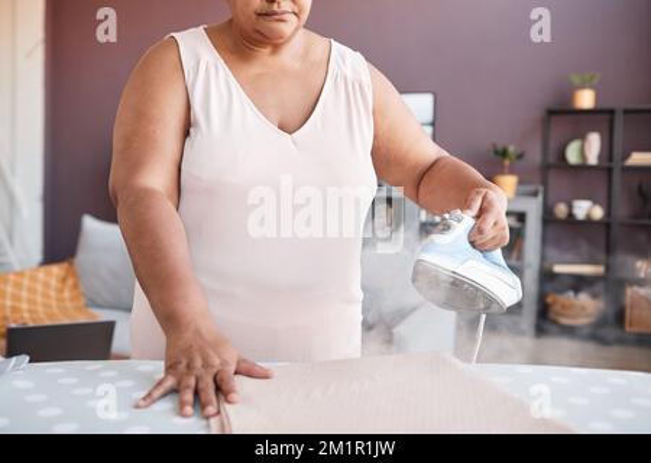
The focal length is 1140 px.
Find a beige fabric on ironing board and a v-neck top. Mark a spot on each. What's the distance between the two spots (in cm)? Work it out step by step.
Beige fabric on ironing board: pixel (376, 401), depth ≈ 159.5 cm
V-neck top: pixel (274, 211), depth ≈ 198.0 cm
Difference across the image ≈ 31.7 cm
Depth difference = 198.0 − 159.5 = 38.5 cm
Distance = √(difference across the image² + depth difference²) = √(31.7² + 38.5²) = 49.9 cm
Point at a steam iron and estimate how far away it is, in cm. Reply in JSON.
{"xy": [463, 271], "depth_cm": 183.7}
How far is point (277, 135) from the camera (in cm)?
196.0
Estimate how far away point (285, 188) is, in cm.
199.8
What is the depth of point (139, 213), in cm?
182.1
